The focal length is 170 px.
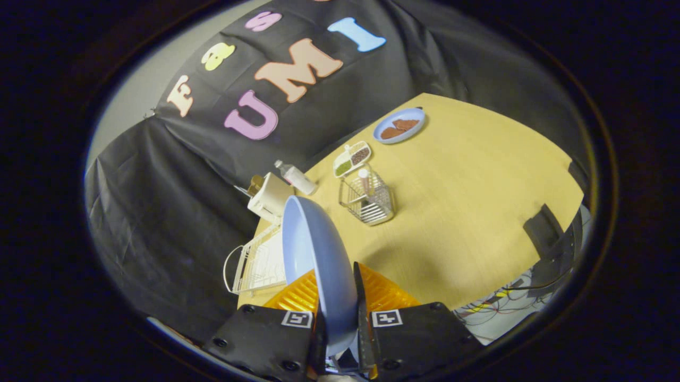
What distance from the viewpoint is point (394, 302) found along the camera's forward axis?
0.079m

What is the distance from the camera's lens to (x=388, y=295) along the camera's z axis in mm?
87

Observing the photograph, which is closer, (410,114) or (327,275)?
(327,275)

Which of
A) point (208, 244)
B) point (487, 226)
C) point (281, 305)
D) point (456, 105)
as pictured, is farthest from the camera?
point (208, 244)

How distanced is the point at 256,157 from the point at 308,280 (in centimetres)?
105.3

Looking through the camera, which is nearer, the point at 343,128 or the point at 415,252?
the point at 415,252

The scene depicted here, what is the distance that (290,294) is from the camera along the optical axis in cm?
8.8

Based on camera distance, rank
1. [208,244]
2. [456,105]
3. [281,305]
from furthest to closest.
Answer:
[208,244] > [456,105] > [281,305]

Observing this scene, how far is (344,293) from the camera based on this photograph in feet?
0.265

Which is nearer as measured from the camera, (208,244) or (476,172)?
(476,172)

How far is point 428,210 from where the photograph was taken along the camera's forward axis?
299 mm

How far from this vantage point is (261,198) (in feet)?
1.973

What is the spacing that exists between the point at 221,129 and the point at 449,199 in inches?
45.69

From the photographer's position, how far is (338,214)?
0.482 metres

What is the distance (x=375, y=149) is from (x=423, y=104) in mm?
335

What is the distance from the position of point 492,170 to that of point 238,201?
1.245 m

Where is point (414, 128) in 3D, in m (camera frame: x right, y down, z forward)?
(0.203, -0.231, 0.440)

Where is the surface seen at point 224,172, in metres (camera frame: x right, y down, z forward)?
(-0.811, -0.199, 0.966)

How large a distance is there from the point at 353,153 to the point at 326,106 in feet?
1.227

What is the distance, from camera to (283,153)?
0.958m

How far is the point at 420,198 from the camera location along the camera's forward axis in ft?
1.079

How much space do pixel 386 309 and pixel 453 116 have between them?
0.581 m

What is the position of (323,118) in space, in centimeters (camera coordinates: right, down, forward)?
(-11.1, -47.5, 81.1)
